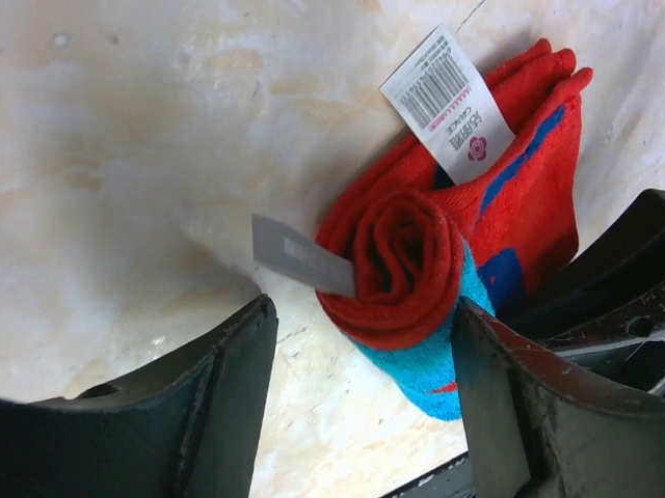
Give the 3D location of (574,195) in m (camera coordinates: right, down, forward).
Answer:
(0.141, -0.031, 0.252)

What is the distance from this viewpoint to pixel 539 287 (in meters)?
0.20

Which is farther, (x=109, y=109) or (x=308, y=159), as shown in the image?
(x=308, y=159)

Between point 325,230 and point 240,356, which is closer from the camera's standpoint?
point 240,356

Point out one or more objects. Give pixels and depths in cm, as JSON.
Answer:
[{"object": "roll", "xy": [400, 260], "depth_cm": 14.3}, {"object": "white barcode tag", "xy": [446, 104], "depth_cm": 15.3}]

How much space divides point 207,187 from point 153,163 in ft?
0.05

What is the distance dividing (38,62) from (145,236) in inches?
1.76

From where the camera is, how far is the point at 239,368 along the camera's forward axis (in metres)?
0.10

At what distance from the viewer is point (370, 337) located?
0.469 feet

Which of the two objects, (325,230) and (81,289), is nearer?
(81,289)

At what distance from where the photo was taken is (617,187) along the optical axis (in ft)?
0.93

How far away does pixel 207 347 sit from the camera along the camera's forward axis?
100mm

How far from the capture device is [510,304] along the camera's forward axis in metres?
0.21

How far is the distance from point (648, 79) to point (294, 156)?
0.732ft

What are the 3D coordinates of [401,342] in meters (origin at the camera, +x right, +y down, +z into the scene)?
(0.022, 0.030, 0.140)

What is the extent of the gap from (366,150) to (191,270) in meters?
0.07

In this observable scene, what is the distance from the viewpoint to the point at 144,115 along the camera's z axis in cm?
10.5

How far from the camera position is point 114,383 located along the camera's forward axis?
0.265 ft
